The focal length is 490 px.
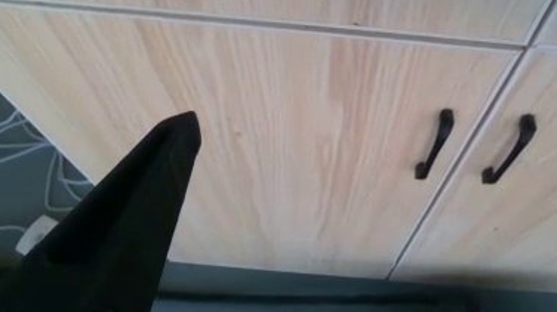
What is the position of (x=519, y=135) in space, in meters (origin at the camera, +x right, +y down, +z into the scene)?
(0.218, -0.019, 0.416)

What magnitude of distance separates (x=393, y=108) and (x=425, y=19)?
0.111 m

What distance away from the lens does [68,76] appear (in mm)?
438

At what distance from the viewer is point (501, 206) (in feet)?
1.842

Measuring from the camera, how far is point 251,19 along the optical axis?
1.115ft

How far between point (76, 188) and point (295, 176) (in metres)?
0.681

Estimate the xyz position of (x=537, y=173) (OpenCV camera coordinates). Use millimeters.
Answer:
(269, 19, 477)

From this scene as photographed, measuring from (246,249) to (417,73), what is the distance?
541 mm

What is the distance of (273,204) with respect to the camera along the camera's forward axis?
638 millimetres

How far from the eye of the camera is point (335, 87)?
0.394 metres

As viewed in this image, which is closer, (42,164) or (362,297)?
(362,297)

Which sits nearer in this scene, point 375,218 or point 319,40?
point 319,40

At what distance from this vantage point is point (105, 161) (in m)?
0.582

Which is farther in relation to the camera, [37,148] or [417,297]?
[37,148]

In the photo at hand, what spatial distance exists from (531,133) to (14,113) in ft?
3.686

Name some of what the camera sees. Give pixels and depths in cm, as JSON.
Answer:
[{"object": "cabinet doors", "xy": [322, 93], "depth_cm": 40.3}]

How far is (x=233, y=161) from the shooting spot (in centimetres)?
53.9

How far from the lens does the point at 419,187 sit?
0.539 meters
